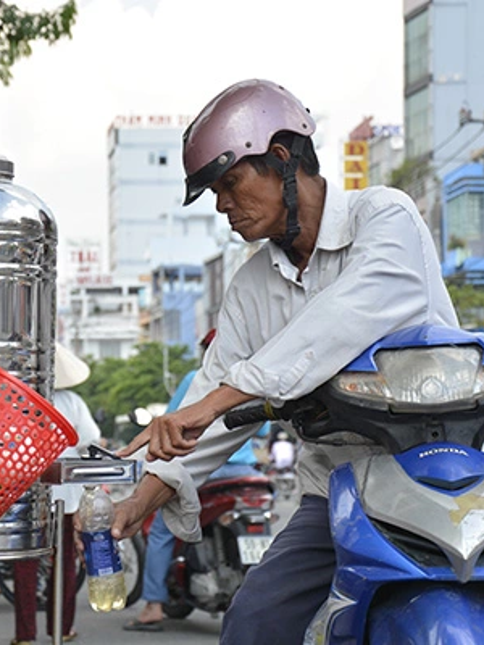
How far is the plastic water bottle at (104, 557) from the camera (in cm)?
326.4
